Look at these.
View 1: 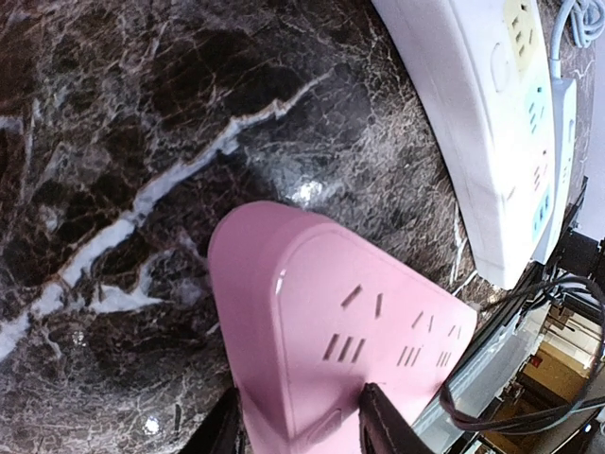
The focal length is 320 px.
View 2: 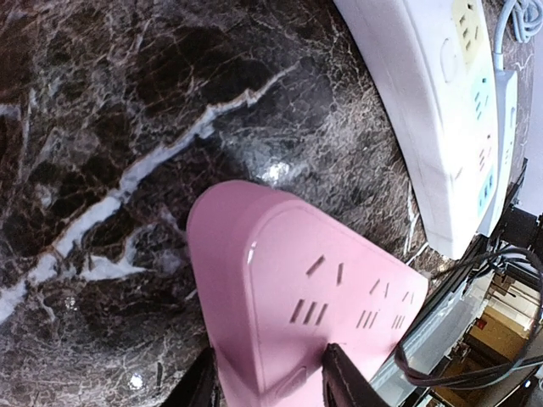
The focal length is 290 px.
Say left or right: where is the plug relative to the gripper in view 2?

Right

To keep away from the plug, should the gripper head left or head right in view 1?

Left

